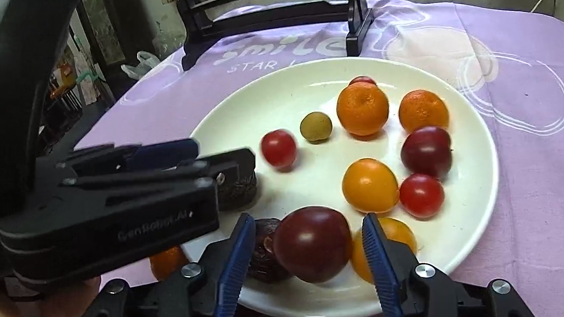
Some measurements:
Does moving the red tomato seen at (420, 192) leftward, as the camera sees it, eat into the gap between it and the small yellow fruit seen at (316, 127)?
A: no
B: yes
B: yes

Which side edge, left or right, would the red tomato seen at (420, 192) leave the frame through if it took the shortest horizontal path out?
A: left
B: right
B: right

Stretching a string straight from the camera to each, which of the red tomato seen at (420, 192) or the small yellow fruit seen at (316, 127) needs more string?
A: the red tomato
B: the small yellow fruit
B: the small yellow fruit

